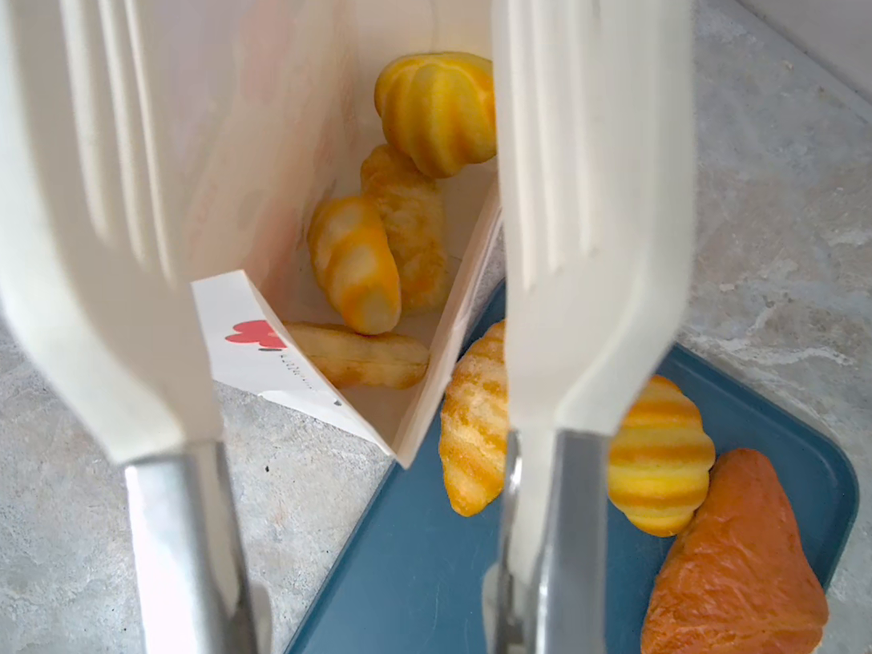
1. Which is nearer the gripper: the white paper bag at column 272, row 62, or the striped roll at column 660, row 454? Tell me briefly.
The white paper bag is the closer one.
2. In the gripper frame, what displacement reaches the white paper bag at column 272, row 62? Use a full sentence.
The gripper should go 43 mm to the left, 80 mm up and 191 mm forward.
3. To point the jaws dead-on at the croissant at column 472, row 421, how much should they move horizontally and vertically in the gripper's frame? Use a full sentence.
The gripper should go 59 mm to the right and 107 mm down.
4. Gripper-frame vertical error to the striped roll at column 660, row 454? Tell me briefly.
Move 116 mm down.
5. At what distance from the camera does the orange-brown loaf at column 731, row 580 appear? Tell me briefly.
I'd say 310 mm.
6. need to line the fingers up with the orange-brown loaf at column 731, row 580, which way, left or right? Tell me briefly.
Right, that's it.
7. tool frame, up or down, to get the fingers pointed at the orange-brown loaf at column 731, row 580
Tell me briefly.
Move the gripper down.
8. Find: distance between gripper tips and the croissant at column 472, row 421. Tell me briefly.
243 mm in a straight line.
